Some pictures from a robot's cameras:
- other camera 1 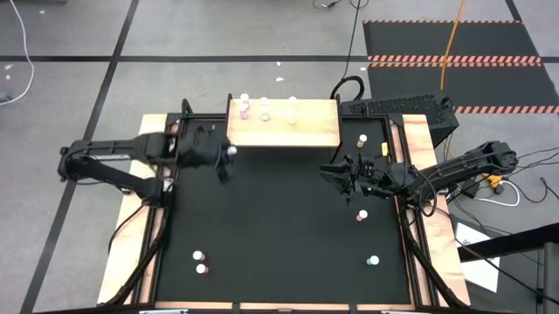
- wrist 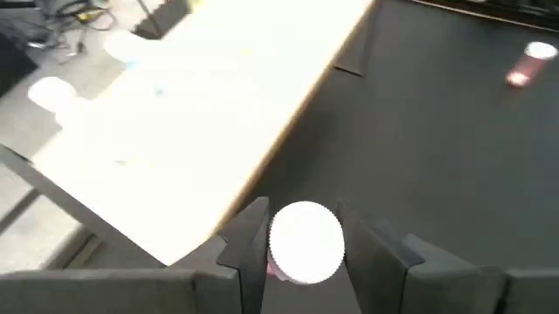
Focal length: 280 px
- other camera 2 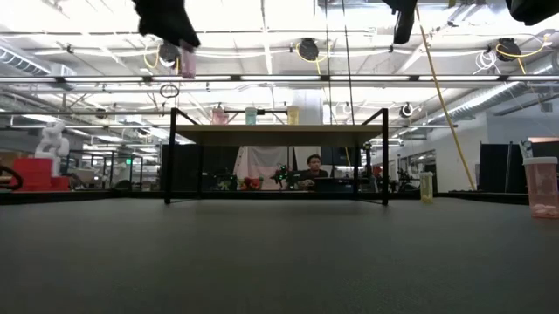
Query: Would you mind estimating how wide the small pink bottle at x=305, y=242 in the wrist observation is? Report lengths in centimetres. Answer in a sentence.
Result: A grasp on the small pink bottle at x=305, y=242 in the wrist observation requires a jaw opening of about 2.3 centimeters.
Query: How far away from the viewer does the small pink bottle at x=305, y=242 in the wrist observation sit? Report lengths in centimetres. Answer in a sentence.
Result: Seen from the camera, the small pink bottle at x=305, y=242 in the wrist observation lies at a depth of 8.2 centimeters.
